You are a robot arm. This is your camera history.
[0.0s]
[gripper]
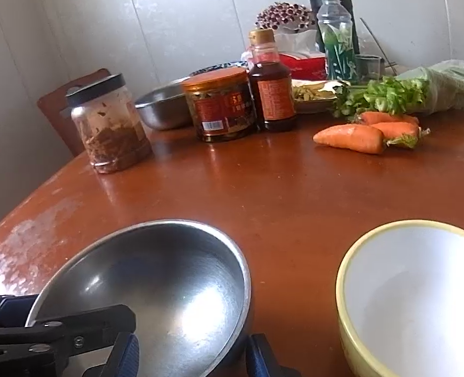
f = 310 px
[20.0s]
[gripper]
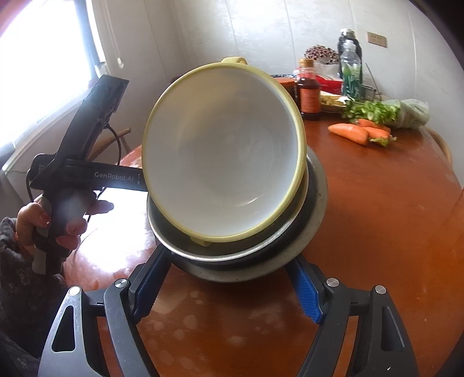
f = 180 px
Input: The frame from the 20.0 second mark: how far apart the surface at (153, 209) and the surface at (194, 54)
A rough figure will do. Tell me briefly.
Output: Straight-line distance, the surface at (153, 209) to the surface at (194, 54): 60in.
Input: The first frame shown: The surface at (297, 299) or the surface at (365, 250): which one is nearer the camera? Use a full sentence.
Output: Between the surface at (297, 299) and the surface at (365, 250), the one more in the foreground is the surface at (365, 250).
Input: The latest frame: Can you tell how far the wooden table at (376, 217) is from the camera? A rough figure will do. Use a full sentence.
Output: Looking through the camera, the wooden table at (376, 217) is about 6in away.
